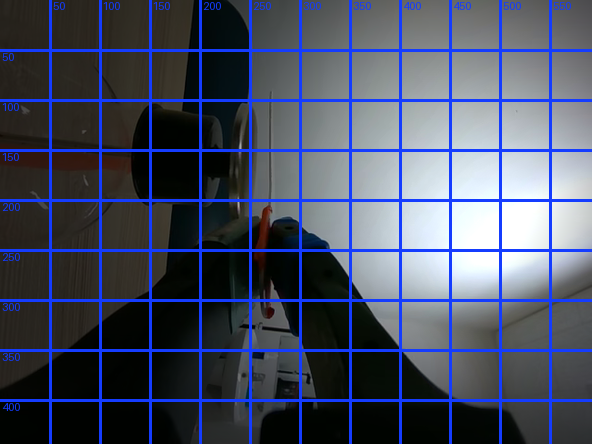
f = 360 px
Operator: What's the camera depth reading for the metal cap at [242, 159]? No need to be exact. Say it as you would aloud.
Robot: thirteen centimetres
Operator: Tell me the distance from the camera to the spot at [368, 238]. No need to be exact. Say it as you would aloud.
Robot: one hundred sixty-nine centimetres
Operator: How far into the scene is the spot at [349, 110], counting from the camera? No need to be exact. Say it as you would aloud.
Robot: one hundred nine centimetres
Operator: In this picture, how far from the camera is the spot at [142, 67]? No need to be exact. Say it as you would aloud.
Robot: thirty-seven centimetres
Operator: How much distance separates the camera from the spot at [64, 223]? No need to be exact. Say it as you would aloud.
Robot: fourteen centimetres
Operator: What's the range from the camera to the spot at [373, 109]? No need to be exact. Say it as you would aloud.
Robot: one hundred eight centimetres
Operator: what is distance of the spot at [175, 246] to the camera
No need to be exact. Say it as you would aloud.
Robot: fifty-four centimetres
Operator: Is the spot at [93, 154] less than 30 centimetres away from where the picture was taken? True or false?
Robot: true
